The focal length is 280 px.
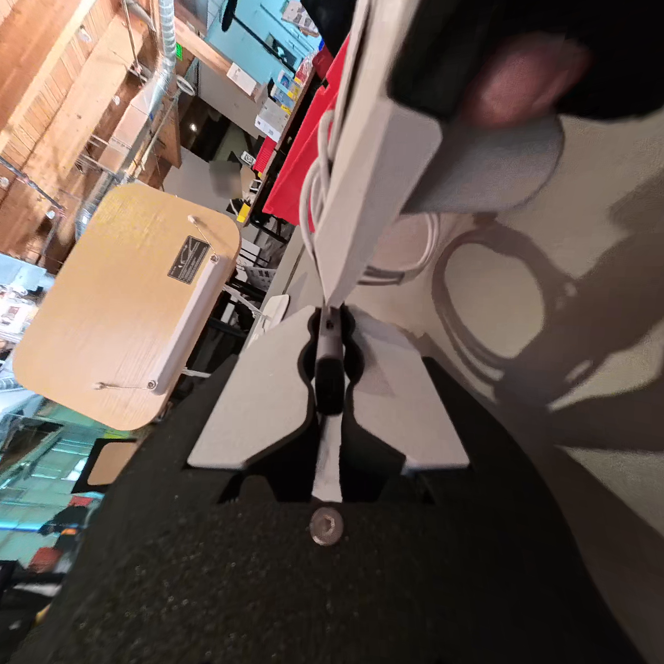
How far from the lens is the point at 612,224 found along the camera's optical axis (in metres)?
0.113

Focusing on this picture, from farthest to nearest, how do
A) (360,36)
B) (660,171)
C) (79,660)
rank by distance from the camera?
(660,171)
(360,36)
(79,660)

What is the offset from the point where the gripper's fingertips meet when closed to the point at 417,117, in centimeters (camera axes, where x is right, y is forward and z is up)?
(1.8, -9.0, 3.1)

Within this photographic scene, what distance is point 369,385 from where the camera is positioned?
3.27 inches

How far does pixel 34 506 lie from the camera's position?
16.167ft

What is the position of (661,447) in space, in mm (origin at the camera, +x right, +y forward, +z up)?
(94, 79, -33)

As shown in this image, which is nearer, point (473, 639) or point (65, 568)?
point (473, 639)

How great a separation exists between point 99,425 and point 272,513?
21.525 feet

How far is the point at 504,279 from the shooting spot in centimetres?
14.4

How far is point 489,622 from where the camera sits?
0.039m

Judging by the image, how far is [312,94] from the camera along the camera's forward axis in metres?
2.704

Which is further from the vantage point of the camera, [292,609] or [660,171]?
[660,171]

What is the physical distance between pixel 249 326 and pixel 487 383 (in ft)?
7.134

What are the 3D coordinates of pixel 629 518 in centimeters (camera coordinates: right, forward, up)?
(8.4, 7.9, -5.3)

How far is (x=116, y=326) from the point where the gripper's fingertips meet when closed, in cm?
40.5

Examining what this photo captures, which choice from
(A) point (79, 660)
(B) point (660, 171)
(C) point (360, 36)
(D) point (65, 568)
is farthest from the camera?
(D) point (65, 568)

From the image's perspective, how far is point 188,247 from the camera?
0.423 metres

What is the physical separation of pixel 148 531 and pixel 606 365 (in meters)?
0.140

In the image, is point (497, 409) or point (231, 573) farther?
point (497, 409)

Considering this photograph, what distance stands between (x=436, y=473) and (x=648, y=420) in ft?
0.247

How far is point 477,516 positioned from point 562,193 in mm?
157

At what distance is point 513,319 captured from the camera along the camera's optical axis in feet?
0.432

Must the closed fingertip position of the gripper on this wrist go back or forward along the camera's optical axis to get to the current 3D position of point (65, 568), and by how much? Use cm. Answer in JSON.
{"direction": "forward", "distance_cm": 426.4}

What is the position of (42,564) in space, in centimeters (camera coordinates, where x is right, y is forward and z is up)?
(-466.2, 449.0, -374.8)

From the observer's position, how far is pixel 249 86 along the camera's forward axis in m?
4.861

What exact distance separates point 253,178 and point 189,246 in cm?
445.4

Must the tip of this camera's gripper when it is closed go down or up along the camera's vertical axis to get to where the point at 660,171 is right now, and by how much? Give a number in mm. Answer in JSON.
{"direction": "up", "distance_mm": 51}
